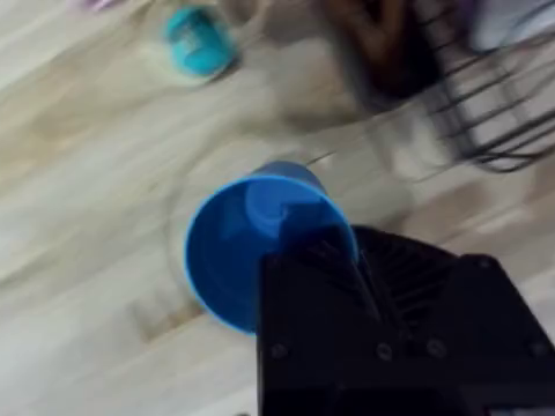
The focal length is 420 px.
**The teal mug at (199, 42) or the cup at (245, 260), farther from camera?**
teal mug

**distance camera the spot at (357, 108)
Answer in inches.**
17.2

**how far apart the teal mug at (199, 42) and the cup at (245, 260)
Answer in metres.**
0.227

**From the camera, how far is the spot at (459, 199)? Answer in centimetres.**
43.7

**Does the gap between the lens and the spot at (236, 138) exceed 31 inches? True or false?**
False

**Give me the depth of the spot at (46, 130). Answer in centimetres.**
44.9

